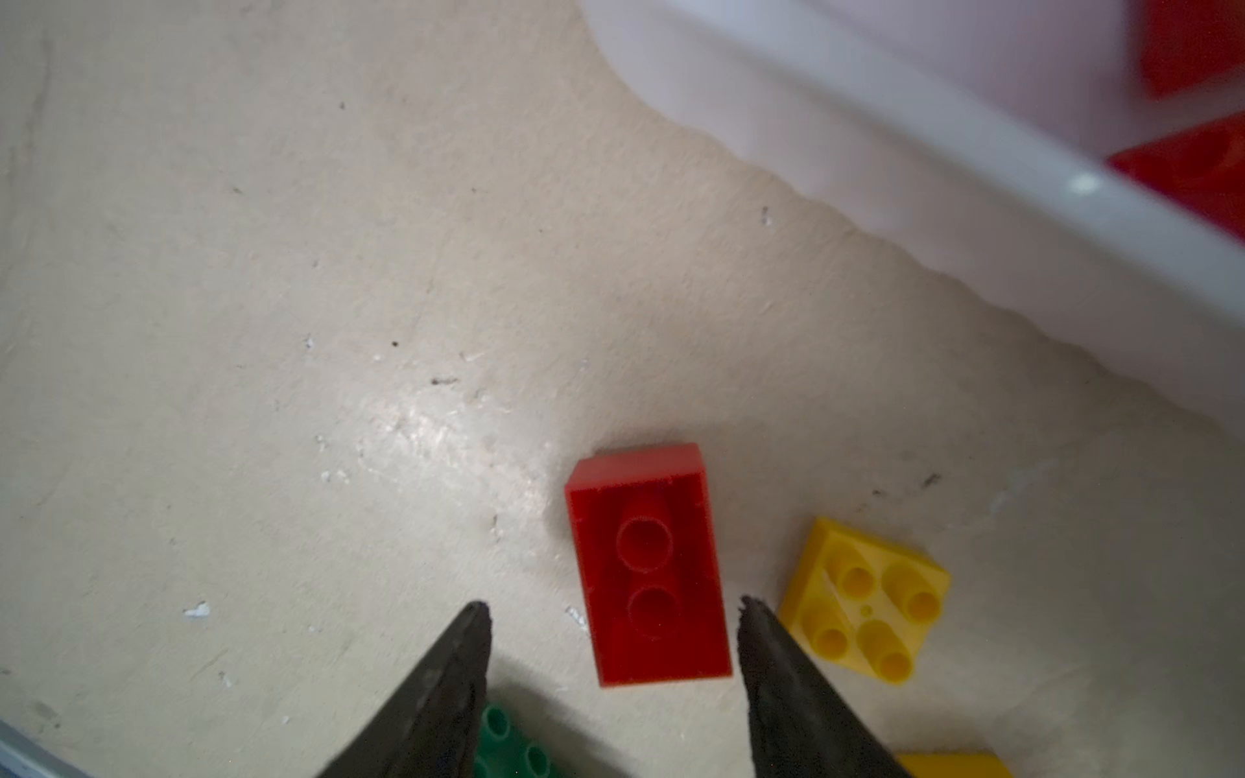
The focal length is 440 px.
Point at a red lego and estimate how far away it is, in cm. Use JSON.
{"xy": [637, 495], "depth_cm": 10.6}
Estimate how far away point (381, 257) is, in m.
0.12
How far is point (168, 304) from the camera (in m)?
0.13
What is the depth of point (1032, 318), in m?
0.11
